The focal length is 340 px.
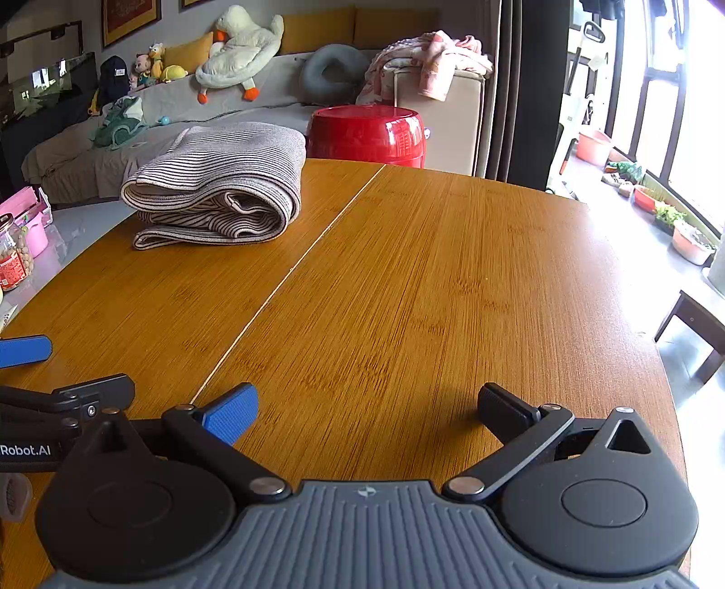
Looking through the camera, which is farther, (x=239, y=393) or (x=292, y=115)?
(x=292, y=115)

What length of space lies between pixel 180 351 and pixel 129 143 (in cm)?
165.7

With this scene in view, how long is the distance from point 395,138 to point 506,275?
0.467 m

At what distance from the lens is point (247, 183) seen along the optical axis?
0.760 ft

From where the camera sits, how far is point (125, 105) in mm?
1392

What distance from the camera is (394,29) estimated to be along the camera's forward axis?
1176 mm

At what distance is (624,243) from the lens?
4.484 feet

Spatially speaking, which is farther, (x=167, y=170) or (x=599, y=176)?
(x=599, y=176)

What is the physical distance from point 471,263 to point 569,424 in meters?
0.176

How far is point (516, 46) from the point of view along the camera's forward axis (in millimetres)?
729

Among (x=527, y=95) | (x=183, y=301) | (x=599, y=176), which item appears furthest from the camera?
(x=599, y=176)

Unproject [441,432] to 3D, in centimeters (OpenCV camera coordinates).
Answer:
(3.3, 5.5, 14.0)

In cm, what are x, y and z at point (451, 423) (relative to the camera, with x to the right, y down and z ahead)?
(3.8, 5.2, 14.3)

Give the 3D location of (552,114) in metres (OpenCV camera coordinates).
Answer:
(0.762, -0.793, 1.062)

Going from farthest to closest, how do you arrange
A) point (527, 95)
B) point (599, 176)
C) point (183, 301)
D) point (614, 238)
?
point (599, 176) → point (614, 238) → point (527, 95) → point (183, 301)

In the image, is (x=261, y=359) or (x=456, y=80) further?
(x=456, y=80)

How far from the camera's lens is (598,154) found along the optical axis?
2.490m

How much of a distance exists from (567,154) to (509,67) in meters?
0.896

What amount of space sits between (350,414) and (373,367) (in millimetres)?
29

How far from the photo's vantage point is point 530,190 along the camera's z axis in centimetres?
36.2

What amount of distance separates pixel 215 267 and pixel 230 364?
100mm

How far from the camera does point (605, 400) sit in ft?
0.476

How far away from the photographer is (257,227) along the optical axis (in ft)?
0.847
